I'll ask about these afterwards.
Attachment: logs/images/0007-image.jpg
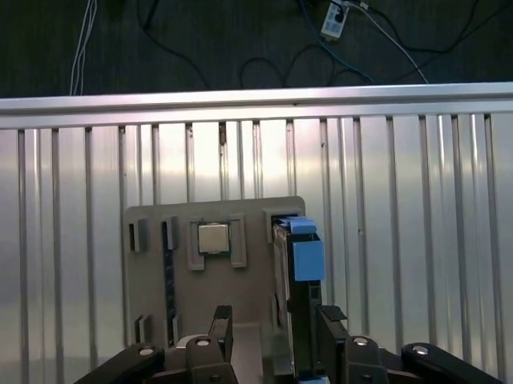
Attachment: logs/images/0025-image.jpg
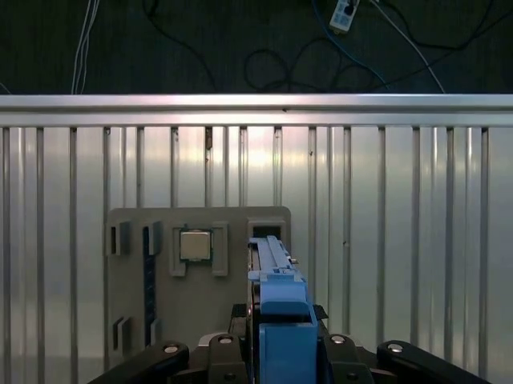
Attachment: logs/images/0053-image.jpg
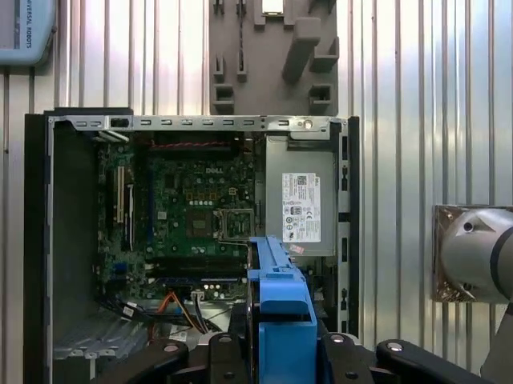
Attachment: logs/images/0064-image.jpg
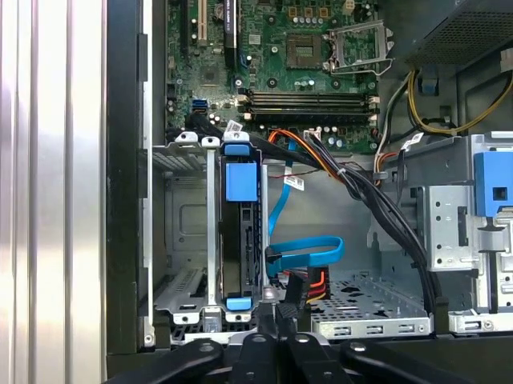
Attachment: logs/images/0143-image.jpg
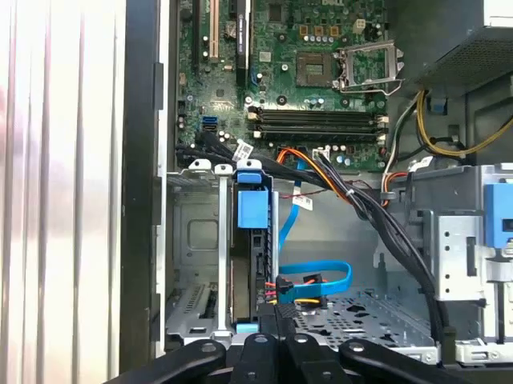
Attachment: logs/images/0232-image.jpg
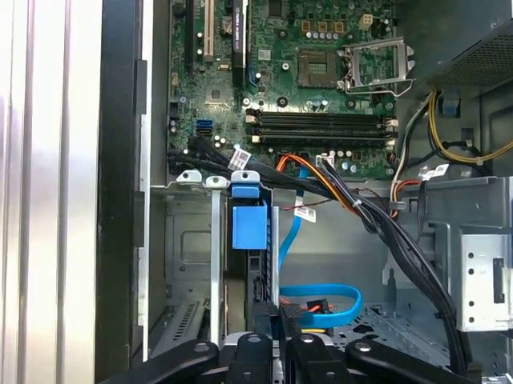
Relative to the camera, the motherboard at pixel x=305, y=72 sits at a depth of 13 in.
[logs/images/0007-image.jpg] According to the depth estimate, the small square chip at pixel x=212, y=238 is 14 in from the camera.
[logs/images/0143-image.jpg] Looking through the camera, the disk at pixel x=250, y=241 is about 9 in away.
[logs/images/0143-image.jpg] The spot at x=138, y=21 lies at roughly 8 in from the camera.
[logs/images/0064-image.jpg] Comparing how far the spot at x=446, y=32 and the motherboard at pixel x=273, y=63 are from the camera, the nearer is the spot at x=446, y=32.
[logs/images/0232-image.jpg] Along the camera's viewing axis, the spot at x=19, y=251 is 13 in out.
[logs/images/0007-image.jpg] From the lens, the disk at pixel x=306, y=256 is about 8 in away.
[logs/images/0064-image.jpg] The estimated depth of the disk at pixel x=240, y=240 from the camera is 9 in.
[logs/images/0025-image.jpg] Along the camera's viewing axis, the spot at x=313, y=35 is 47 in out.
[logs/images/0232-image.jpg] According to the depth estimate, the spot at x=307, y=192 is 12 in from the camera.
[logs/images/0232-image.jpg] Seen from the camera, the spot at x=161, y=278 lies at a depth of 12 in.
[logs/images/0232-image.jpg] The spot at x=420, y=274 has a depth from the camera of 9 in.
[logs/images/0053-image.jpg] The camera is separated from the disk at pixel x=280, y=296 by 5 in.
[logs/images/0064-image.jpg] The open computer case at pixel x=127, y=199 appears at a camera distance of 8 in.
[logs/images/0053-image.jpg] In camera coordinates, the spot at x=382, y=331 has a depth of 20 in.
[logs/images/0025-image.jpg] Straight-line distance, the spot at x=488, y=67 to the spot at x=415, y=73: 11 in.
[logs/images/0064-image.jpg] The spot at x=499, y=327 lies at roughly 9 in from the camera.
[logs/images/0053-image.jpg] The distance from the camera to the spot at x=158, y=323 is 18 in.
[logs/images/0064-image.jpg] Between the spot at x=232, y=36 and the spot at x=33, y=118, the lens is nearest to the spot at x=232, y=36.
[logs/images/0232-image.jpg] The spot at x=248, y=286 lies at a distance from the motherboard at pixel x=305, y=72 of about 10 in.
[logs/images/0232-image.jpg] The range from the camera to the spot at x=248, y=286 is 8 in.
